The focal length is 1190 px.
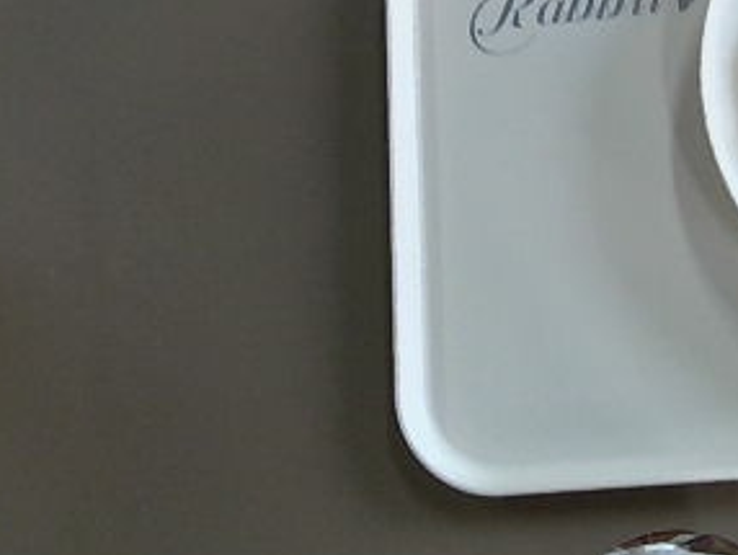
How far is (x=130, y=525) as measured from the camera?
1.448ft

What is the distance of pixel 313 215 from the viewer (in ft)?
1.46

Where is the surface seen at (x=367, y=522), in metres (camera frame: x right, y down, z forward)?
(0.000, 0.083, 0.418)

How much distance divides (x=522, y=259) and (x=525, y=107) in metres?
0.06

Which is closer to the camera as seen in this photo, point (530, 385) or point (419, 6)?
point (530, 385)

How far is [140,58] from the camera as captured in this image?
47.8cm

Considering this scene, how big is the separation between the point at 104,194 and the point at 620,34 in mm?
203

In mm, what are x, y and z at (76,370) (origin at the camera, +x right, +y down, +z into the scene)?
(-105, 33, 459)

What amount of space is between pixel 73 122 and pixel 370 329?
14.6 centimetres

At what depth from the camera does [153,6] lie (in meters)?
0.48

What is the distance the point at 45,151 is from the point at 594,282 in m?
0.22

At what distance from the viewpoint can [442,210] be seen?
0.43m

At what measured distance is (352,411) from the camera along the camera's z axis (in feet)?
1.40

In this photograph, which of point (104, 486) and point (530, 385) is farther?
point (104, 486)

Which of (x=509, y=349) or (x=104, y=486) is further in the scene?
(x=104, y=486)

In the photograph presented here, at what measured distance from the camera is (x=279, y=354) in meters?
0.44

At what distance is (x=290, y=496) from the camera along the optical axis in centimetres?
42.8

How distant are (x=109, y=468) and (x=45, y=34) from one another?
6.81 inches

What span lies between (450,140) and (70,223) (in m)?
0.15

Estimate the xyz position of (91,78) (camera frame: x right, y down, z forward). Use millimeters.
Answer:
(-106, -78, 482)

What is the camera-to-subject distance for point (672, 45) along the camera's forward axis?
419mm
